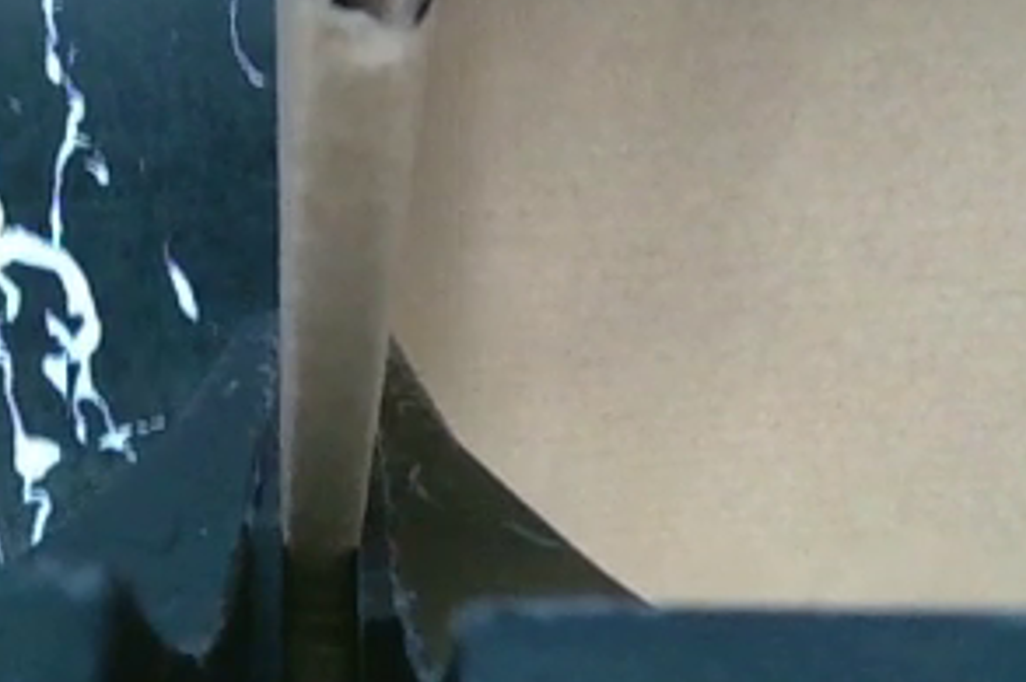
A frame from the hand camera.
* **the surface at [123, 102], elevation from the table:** 0mm
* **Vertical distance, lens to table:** 244mm
